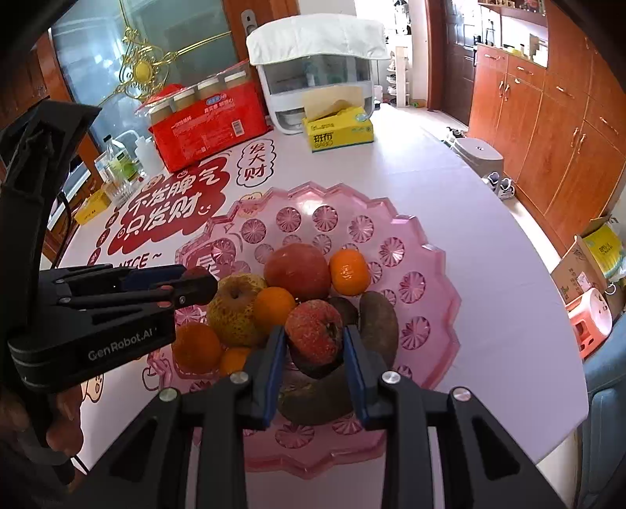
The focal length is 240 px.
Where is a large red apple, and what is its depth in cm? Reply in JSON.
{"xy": [298, 269], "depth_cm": 20.9}
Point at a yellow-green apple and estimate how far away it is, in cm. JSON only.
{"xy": [234, 309], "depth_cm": 19.3}
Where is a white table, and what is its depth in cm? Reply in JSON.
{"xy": [449, 188], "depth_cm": 33.3}
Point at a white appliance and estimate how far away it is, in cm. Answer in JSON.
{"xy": [317, 74], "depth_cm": 40.0}
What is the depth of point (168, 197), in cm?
45.8
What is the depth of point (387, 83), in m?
2.312
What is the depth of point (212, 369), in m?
0.176
